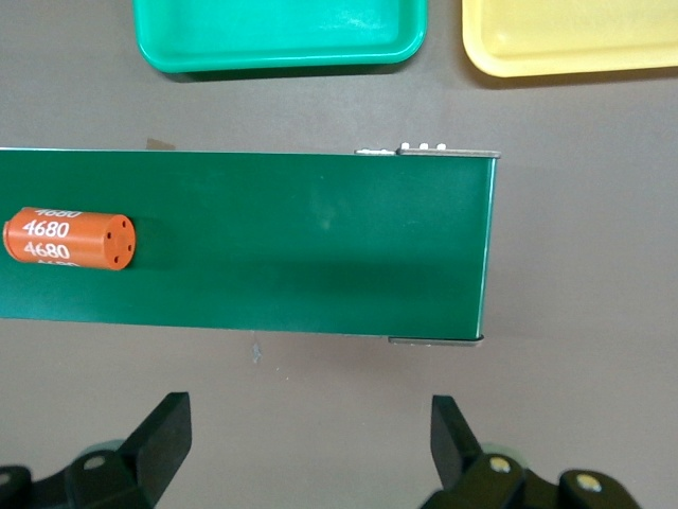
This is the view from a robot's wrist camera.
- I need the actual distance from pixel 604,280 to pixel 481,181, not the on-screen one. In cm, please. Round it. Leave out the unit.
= 19
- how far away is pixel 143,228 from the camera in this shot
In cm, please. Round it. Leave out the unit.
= 34
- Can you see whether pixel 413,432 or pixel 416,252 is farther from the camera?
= pixel 413,432
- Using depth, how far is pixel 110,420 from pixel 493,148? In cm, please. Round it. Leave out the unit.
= 50
